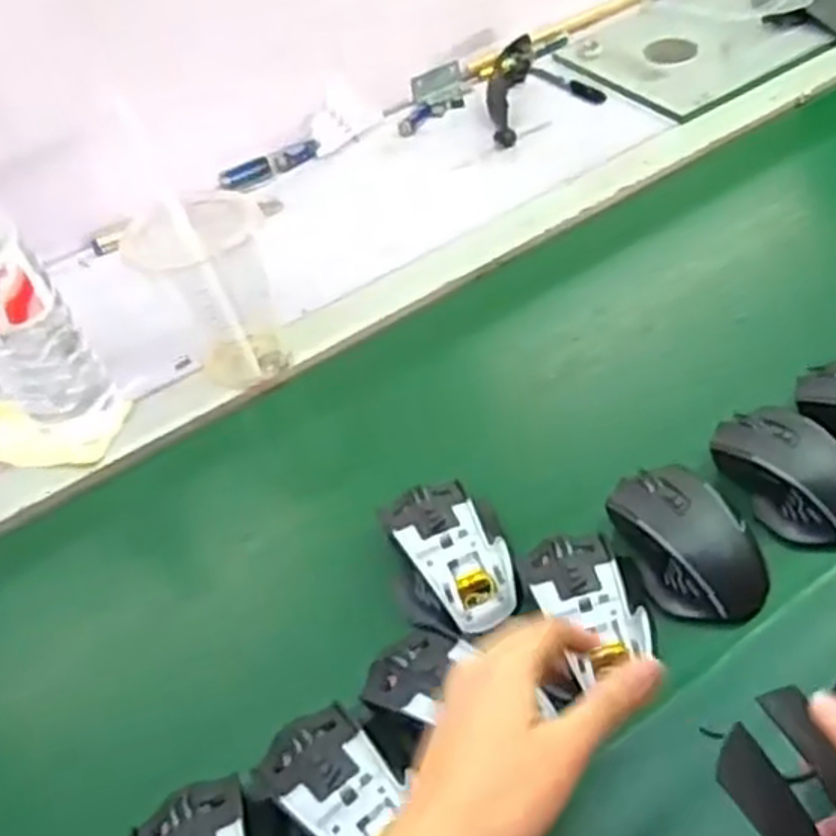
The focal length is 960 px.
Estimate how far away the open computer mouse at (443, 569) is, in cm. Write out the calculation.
Endpoints: (424, 485), (484, 635)
Actual size ≈ 10.1 cm
Size in the image = √((484 - 424)² + (635 - 485)²) = 162 px
Distance from the camera = focal length · actual size / size in the image = 960 · 10.1 / 162 = 59.9 cm
